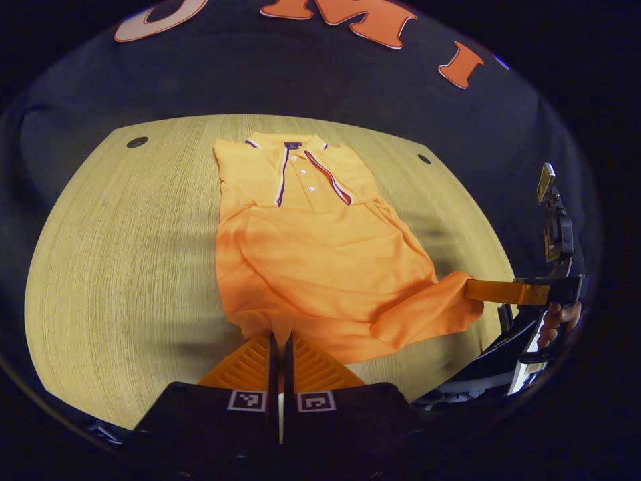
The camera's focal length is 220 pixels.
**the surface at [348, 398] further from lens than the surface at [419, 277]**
no

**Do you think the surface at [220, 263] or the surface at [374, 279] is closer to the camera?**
surface at [220, 263]

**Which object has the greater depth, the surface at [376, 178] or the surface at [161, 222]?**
surface at [376, 178]

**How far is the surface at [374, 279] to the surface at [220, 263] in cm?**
20.6

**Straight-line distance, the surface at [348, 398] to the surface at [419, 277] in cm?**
28.7

